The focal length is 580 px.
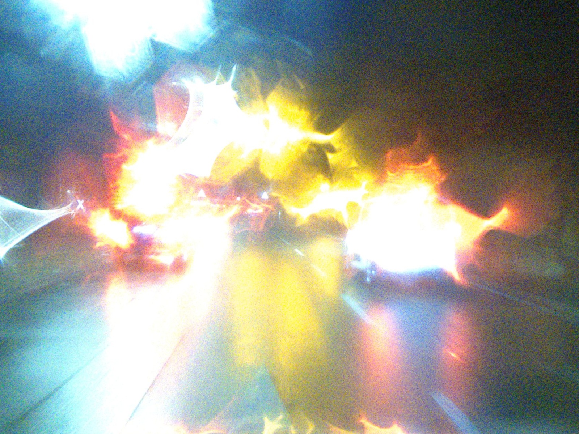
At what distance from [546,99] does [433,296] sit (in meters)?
17.8

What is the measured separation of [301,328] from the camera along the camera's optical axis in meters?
7.70

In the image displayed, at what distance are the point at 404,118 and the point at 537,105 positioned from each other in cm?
1222

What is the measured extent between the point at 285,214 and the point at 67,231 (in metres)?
34.5

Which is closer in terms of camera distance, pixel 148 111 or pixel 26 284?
pixel 26 284

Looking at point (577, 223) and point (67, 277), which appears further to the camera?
point (67, 277)

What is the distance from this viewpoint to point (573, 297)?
31.9 feet

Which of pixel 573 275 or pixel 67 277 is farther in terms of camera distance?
pixel 67 277

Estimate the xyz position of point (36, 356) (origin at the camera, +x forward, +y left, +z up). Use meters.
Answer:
(6.17, 2.67, -1.40)

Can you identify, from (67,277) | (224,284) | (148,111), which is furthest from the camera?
(148,111)

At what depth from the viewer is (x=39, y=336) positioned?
7052 mm

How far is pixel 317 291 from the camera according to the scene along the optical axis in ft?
36.6

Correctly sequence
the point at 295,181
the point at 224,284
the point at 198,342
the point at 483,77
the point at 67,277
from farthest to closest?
the point at 295,181 > the point at 483,77 > the point at 67,277 > the point at 224,284 > the point at 198,342

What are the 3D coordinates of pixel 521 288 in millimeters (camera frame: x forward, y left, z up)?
(11028, -4369, -1279)

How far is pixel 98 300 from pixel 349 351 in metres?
5.08

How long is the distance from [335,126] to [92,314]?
4425 cm

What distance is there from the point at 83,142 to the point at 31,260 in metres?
34.6

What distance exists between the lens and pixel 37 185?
46.7m

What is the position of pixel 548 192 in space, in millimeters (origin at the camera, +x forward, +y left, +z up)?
(12490, -5534, 490)

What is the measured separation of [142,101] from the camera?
28770 mm

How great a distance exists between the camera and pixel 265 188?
254ft

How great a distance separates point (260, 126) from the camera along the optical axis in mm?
38958

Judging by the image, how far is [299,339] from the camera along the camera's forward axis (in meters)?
7.29
